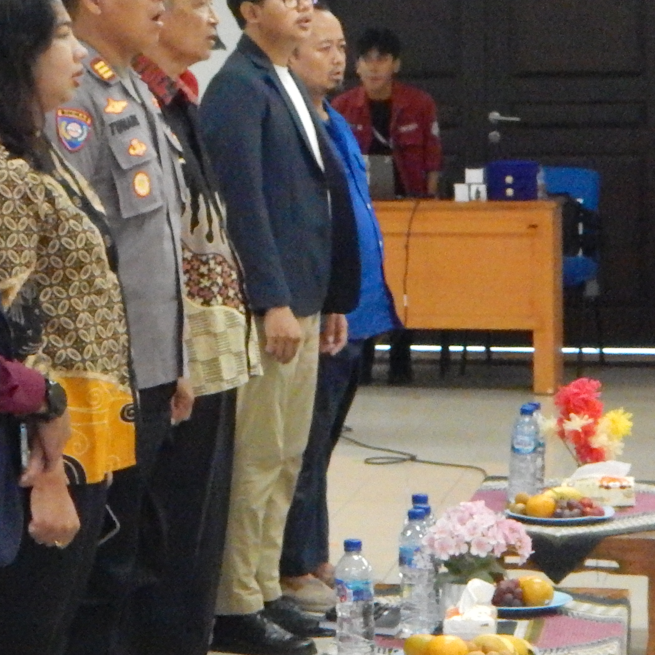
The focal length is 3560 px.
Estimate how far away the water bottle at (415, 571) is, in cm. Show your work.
Opposite edges: (419, 507), (418, 633)
Actual size: about 24.0 cm
Apparent size = sqrt((419 - 418)^2 + (633 - 507)^2) = 126 px
Distance = focal length * actual size / apparent size = 3560 * 24.0 / 126 = 678.1 cm
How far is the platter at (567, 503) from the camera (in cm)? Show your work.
Opposite edges: (507, 507), (613, 508)
Actual size: about 24.6 cm
Apparent size = sqrt((613 - 507)^2 + (508 - 507)^2) = 106 px
Distance = focal length * actual size / apparent size = 3560 * 24.6 / 106 = 826.2 cm
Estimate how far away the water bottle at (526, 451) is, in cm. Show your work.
Opposite edges: (530, 402), (525, 493)
Actual size: about 21.9 cm
Apparent size = sqrt((530 - 525)^2 + (493 - 402)^2) = 91 px
Distance = focal length * actual size / apparent size = 3560 * 21.9 / 91 = 856.7 cm
